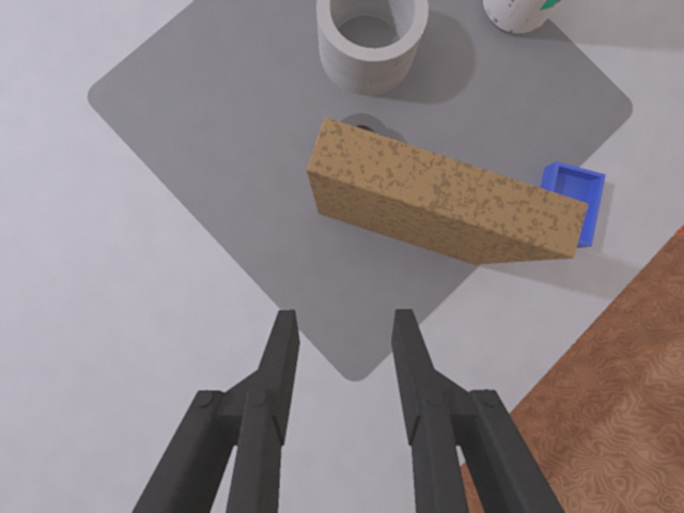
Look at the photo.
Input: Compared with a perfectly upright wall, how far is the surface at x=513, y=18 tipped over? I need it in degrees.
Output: 0
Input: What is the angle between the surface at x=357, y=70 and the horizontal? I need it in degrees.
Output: 90
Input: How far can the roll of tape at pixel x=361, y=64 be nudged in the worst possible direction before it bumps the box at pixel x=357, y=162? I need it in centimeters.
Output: 10
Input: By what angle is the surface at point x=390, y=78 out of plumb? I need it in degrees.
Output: 0
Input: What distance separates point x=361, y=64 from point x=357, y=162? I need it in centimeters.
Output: 15
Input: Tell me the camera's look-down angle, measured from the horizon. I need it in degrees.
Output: 86
